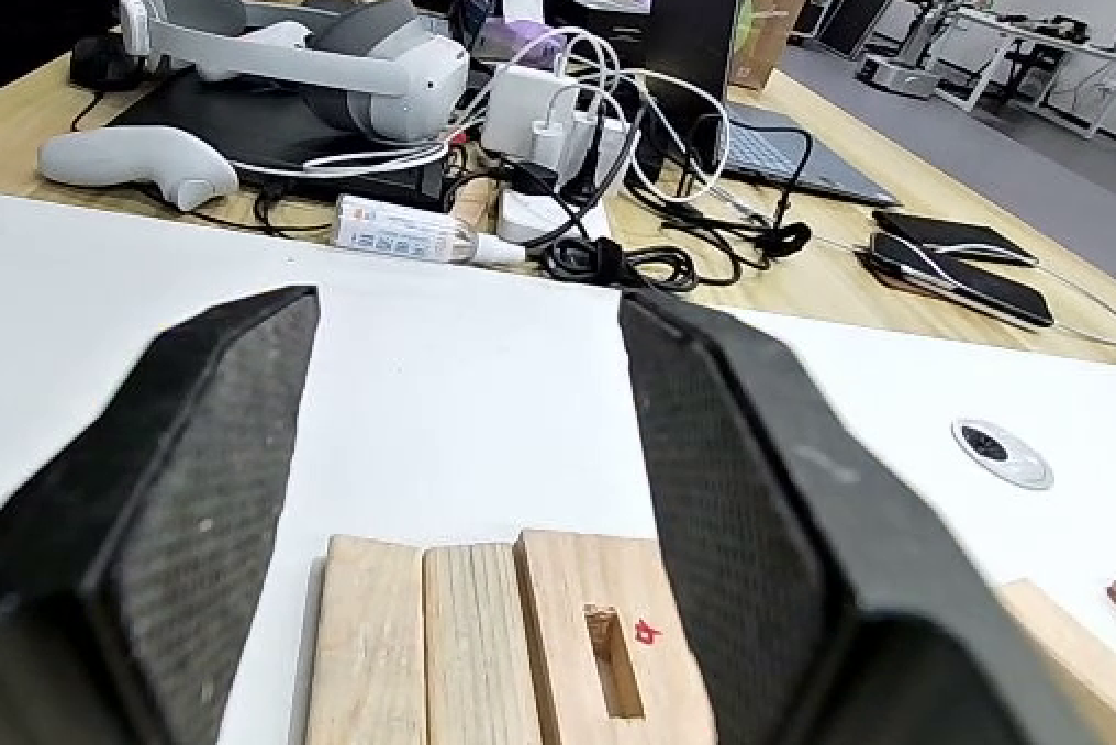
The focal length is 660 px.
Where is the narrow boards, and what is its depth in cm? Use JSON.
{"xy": [431, 664], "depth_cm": 21.8}
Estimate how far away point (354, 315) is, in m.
0.402
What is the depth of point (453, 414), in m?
0.348
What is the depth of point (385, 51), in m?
0.522
